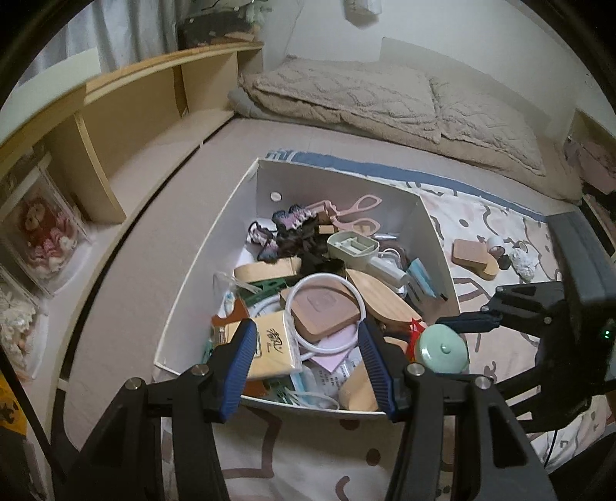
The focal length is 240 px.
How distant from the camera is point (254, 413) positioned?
214 millimetres

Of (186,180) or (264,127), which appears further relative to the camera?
(264,127)

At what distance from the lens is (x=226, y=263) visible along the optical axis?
27.5 centimetres

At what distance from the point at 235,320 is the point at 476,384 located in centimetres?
22.3

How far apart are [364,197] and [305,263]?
14.8 centimetres

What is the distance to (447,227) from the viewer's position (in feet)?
1.44

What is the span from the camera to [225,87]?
0.69 m

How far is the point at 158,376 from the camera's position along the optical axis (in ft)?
0.74

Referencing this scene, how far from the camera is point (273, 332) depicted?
0.19 metres

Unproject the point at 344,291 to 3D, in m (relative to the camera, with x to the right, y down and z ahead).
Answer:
(0.041, 0.029, 0.248)

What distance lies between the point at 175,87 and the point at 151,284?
839 mm

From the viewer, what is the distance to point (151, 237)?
0.37 m

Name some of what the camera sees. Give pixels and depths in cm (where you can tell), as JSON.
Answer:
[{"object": "tissue pack", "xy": [272, 349], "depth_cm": 18.0}, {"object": "white box", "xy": [424, 217], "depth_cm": 30.8}, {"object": "white ring", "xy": [327, 308]}, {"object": "wooden shelf", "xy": [135, 108], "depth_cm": 48.4}]

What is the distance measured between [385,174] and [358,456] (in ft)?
1.84

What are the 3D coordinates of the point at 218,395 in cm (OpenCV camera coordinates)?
(-3.0, 4.5, 6.8)

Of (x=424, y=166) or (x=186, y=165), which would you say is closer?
(x=186, y=165)

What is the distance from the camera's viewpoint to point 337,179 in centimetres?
33.5

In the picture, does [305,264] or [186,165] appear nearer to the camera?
[305,264]
